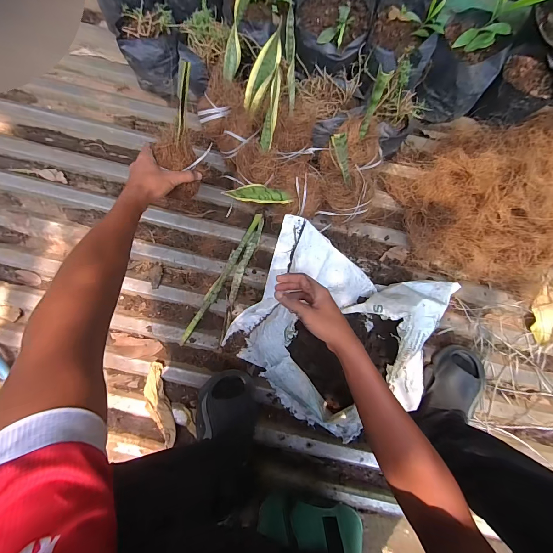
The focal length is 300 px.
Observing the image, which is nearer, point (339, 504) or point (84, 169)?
point (339, 504)

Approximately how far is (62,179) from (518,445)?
3.823 ft

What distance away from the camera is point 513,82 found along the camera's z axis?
647 millimetres

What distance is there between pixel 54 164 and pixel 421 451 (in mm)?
896

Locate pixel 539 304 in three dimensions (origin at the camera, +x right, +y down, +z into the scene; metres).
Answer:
(0.574, 0.061, 0.660)

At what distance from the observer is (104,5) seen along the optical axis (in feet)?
2.110

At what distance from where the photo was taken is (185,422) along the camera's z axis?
2.078 feet

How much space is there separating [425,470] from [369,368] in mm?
132

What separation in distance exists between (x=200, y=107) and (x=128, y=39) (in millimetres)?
175

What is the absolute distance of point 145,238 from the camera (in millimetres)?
683

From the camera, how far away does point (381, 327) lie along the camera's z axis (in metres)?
0.666

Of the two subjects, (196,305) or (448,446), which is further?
(196,305)

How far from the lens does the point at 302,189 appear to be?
1.997 feet

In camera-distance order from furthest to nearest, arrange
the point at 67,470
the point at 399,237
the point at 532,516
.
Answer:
the point at 399,237 → the point at 532,516 → the point at 67,470

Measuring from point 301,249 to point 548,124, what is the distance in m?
0.616

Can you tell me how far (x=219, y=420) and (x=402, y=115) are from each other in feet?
2.336

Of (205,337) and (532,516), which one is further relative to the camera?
(205,337)

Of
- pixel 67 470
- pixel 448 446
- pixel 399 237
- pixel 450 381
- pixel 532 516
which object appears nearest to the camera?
pixel 67 470

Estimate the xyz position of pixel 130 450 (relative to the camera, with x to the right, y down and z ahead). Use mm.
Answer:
(-301, 359, 623)

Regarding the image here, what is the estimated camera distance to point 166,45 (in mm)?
614

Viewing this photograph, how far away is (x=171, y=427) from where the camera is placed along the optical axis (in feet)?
2.064

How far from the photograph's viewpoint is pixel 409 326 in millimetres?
576

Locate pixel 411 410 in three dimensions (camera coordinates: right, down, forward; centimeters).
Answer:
(27.3, 27.2, 61.4)
